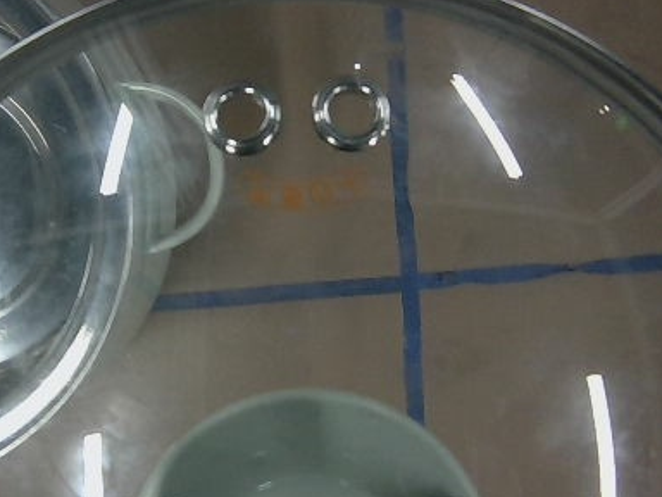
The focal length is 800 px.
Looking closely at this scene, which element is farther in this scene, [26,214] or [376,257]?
[376,257]

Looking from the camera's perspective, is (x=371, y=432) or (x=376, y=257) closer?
(x=371, y=432)

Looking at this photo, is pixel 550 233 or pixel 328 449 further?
pixel 550 233

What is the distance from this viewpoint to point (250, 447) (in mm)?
150

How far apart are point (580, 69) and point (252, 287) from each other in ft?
0.915

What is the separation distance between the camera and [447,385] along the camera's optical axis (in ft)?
1.562

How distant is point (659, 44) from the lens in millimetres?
453

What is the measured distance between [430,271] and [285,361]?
0.322ft

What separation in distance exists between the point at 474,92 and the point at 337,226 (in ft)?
0.668

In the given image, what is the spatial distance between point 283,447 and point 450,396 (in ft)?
1.103

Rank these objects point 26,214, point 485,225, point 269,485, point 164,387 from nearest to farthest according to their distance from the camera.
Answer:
1. point 269,485
2. point 26,214
3. point 164,387
4. point 485,225

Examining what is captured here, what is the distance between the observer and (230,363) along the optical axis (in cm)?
45.1

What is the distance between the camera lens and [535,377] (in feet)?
1.476

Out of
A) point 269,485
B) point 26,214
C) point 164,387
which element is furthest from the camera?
point 164,387

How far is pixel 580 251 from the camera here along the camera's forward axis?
0.418 m

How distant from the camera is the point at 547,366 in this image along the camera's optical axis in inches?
17.56

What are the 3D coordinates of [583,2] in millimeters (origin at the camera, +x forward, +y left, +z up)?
(447, -134, 132)

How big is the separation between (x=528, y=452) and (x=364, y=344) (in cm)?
10.6

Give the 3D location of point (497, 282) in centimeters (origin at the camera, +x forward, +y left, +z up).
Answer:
(46.5, -9.3, -1.9)

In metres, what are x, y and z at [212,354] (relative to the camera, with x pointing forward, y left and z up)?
(0.450, 0.067, -0.060)

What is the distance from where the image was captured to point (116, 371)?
0.431m

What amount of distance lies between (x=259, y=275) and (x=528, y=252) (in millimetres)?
148

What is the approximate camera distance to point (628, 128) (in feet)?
0.629
